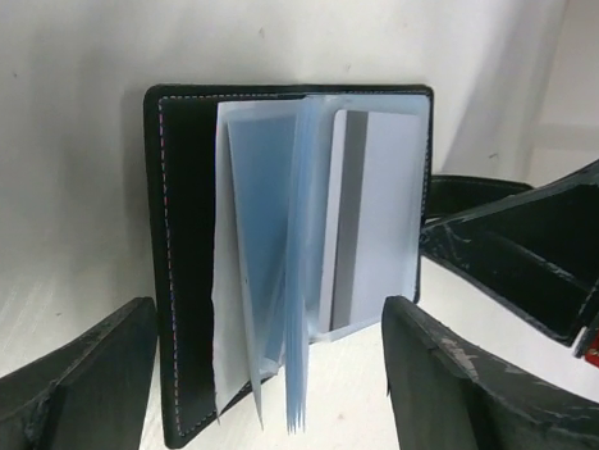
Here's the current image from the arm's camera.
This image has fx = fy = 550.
> teleop check: sideways distance from claw to the card holder @ (190,412) in cm? Reply in plain English.
2.4 cm to the left, approximately.
